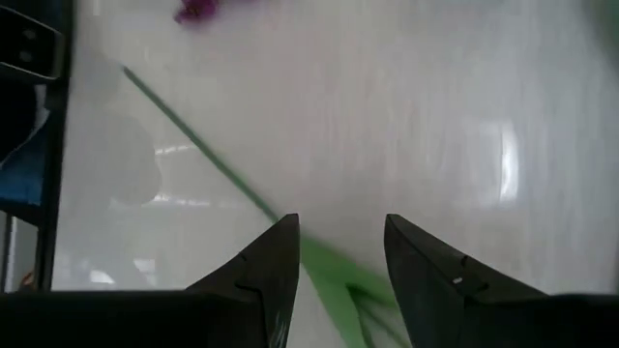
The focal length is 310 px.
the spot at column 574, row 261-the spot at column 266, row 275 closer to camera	The spot at column 266, row 275
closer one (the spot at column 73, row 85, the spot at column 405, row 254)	The spot at column 405, row 254
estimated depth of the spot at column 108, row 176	9.5 in
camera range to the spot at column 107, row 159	9.6 in
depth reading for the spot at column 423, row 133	6.9 in
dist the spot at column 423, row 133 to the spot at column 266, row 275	5.5 in
